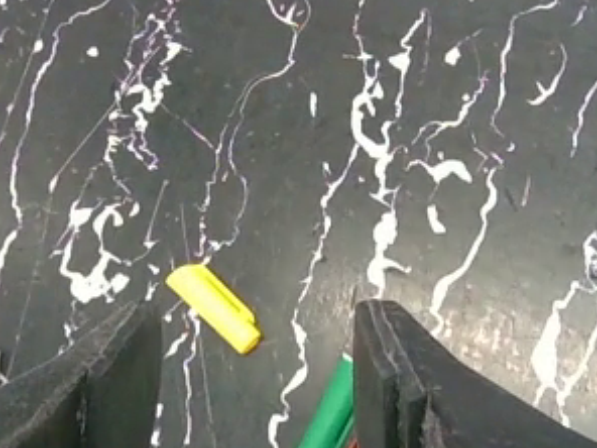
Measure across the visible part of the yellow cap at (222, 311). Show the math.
Actual size ≈ 4.4 cm
Edge pixels: (177, 266), (257, 346)
Apparent size = √((257 − 177)² + (346 − 266)²) = 113 px
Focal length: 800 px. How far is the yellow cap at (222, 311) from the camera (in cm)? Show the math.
Depth = focal length × actual size ÷ apparent size = 800 × 4.4 ÷ 113 = 31.2 cm
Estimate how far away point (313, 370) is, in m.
0.303
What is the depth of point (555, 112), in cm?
30.8
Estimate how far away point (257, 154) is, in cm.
32.5
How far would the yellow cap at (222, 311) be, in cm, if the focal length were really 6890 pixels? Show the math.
Depth = focal length × actual size ÷ apparent size = 6890 × 4.4 ÷ 113 = 268.3 cm
